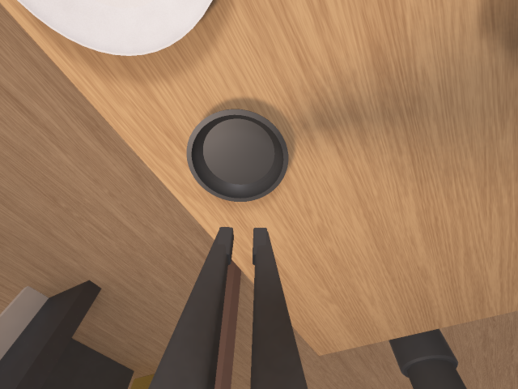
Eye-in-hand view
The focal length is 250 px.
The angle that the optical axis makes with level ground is 56°.
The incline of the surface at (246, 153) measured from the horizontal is 0°.
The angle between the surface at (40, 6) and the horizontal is 34°.
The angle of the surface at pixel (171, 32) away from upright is 57°.
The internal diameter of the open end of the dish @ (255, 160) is 0.078 m.
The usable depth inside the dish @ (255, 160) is 0.013 m.
